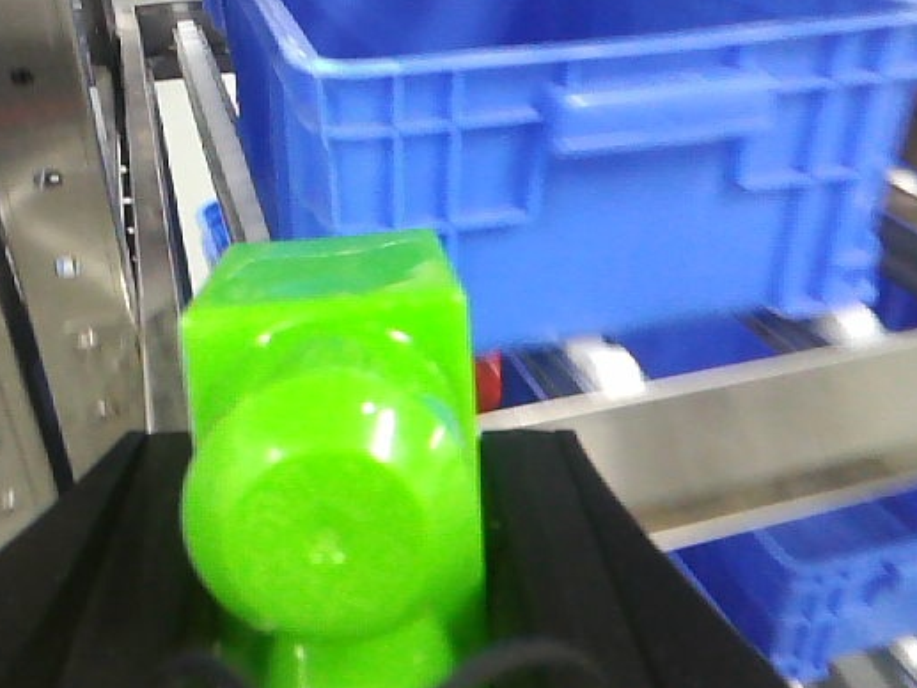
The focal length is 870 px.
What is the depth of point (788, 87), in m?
0.404
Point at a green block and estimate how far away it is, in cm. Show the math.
Location: (321, 366)
Opposite edges: (184, 478), (480, 463)
Size in pixels = √((480 − 184)² + (478 − 463)²) = 296 px
Physical size ≈ 3.2 cm
Distance = focal length × physical size ÷ size in pixels = 870 × 3.2 ÷ 296 = 9.4 cm
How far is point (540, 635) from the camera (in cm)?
8.0
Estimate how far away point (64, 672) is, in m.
0.081
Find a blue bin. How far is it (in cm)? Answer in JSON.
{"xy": [534, 119], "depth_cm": 38.7}
